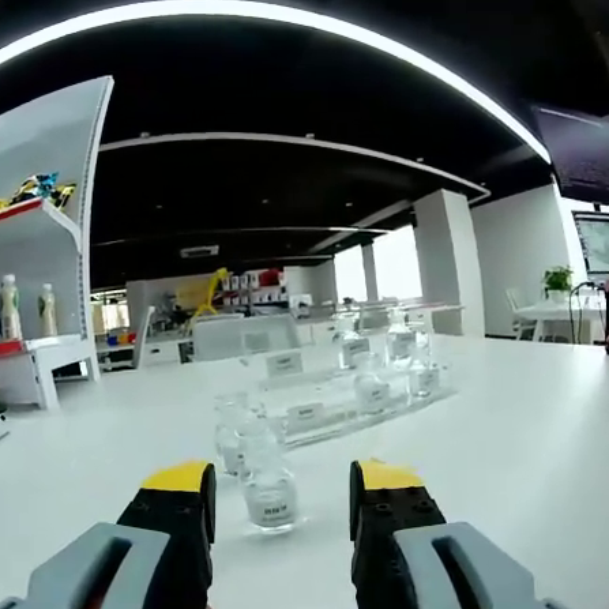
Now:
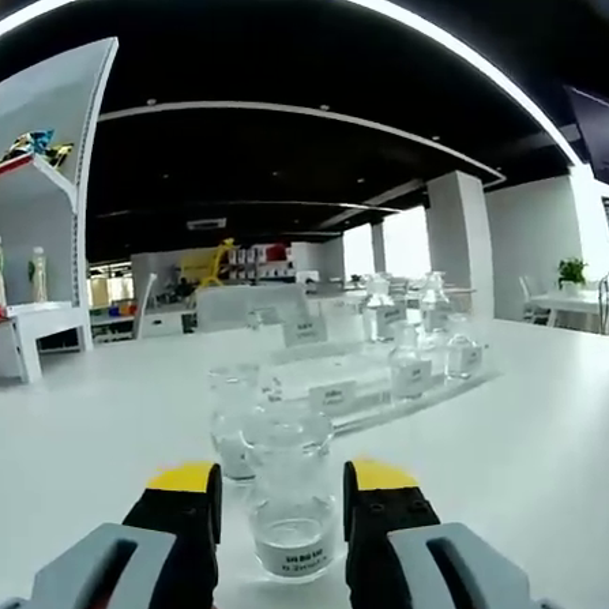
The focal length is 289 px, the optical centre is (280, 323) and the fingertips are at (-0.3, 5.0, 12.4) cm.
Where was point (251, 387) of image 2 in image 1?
[242, 408]
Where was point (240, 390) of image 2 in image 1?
[234, 411]
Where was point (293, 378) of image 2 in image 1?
[275, 401]
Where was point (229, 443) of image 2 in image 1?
[228, 449]
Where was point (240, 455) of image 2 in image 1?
[237, 456]
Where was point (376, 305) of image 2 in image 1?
[343, 340]
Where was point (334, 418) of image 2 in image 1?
[309, 430]
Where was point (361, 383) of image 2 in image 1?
[331, 403]
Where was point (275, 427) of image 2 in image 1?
[262, 438]
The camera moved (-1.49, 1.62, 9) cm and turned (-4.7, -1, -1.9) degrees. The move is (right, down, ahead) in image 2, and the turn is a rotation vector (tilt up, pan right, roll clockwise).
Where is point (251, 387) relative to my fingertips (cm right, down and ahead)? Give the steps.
In image 1: (242, 408)
Lens distortion: small
Without the rotation = (242, 408) rotated by (4.7, 1, 1.9) degrees = (245, 381)
Shift in x = 245 - 251 = -6 px, too small to triangulate
Depth ≈ 20.1 cm
Right of the camera = (x - centre x) × depth / focal length = (251 - 280) × 20.1 / 289 = -2.0 cm
Down from the camera = (y - centre y) × depth / focal length = (387 - 323) × 20.1 / 289 = 4.5 cm
From the fingertips = (right, down, depth) - fingertips = (-2.0, 4.5, 20.1) - (-0.3, 5.0, 12.4) = (-1.7, -0.5, 7.7) cm
Is that point where the fingertips would close? no
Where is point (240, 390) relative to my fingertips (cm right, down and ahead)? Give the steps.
In image 1: (234, 411)
Lens distortion: small
Without the rotation = (234, 411) rotated by (4.7, 1, 1.9) degrees = (238, 384)
Shift in y = 384 - 390 = -6 px, too small to triangulate
Depth ≈ 19.6 cm
Right of the camera = (x - centre x) × depth / focal length = (240 - 280) × 19.6 / 289 = -2.7 cm
Down from the camera = (y - centre y) × depth / focal length = (390 - 323) × 19.6 / 289 = 4.5 cm
From the fingertips = (right, down, depth) - fingertips = (-2.7, 4.5, 19.6) - (-0.3, 5.0, 12.4) = (-2.4, -0.5, 7.2) cm
Is that point where the fingertips would close? no
